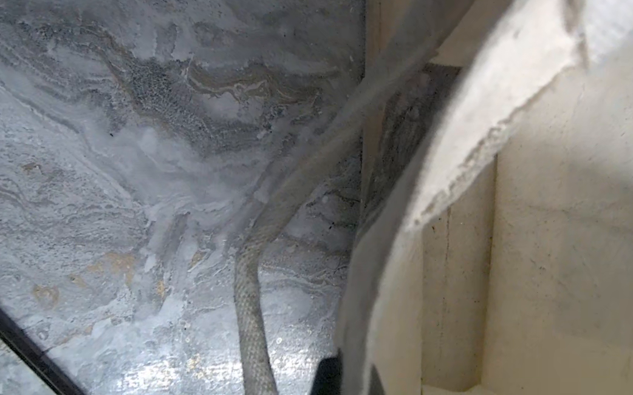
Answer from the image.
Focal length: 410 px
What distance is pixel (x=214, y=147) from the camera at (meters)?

About 0.288 m.

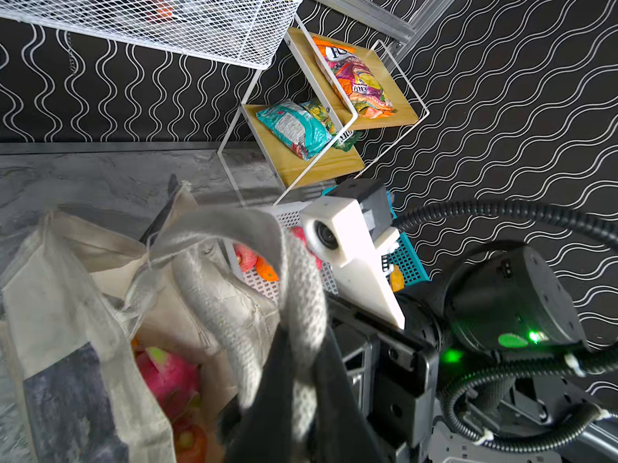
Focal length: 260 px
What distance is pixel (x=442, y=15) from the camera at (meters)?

About 0.602 m.

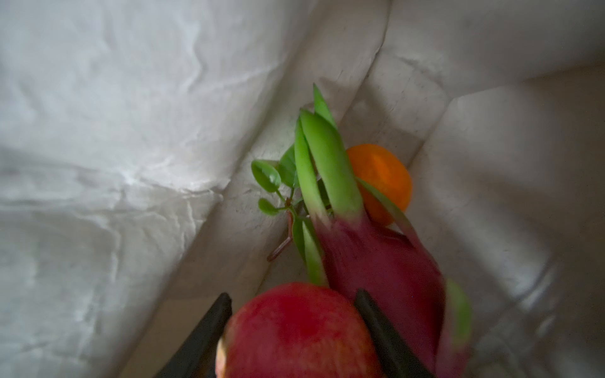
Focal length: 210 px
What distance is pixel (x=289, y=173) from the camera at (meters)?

About 0.135 m.

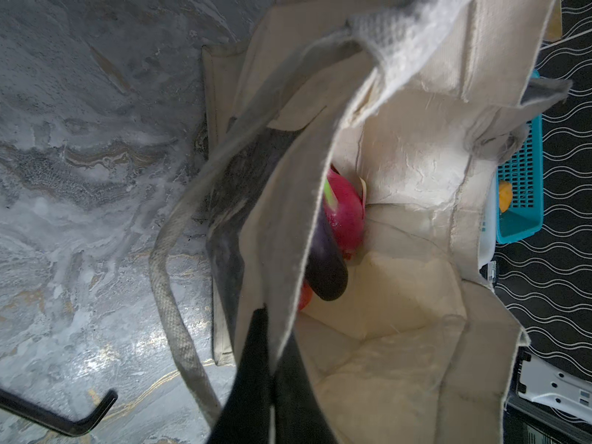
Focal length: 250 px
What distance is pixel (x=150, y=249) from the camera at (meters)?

About 0.261 m.

